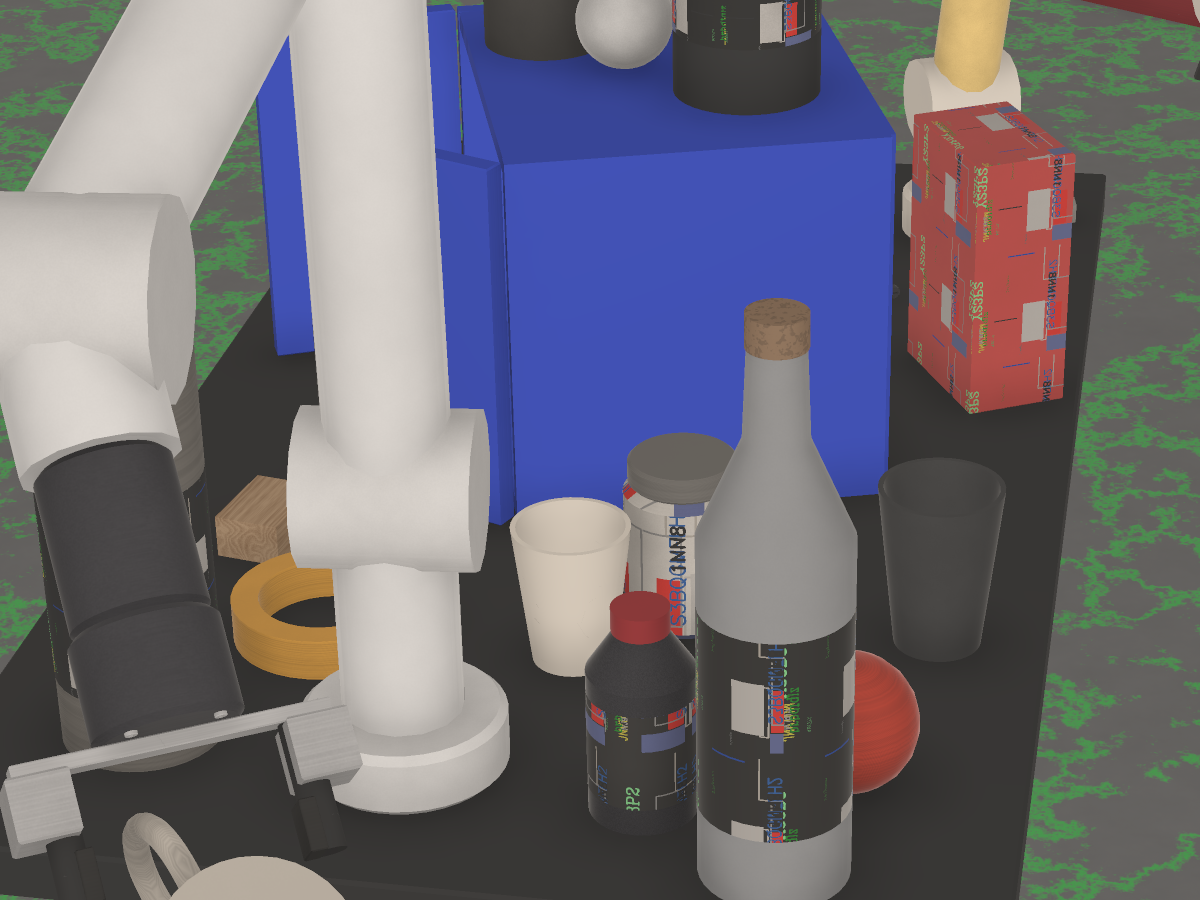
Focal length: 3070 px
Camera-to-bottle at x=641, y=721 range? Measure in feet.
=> 5.0
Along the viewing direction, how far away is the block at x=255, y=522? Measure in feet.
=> 5.9
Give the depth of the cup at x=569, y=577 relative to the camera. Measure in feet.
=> 5.4
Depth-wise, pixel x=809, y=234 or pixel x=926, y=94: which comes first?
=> pixel x=809, y=234
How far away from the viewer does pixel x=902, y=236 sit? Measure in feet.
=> 7.2
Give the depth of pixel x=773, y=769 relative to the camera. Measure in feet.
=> 4.7
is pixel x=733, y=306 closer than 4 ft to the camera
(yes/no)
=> no
